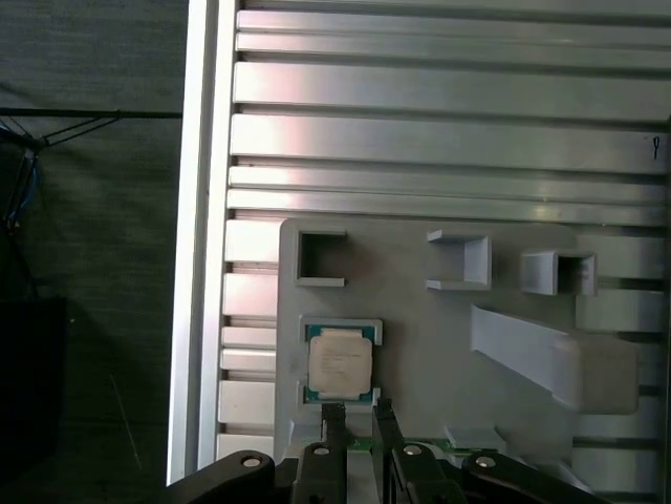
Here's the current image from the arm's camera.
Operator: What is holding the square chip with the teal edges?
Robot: Raised brackets on the grey board
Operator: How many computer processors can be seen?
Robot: There is one computer processor.
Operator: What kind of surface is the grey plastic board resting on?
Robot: A ribbed silver metal surface
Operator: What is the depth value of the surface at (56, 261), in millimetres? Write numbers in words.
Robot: one thousand one hundred seventy-six millimetres
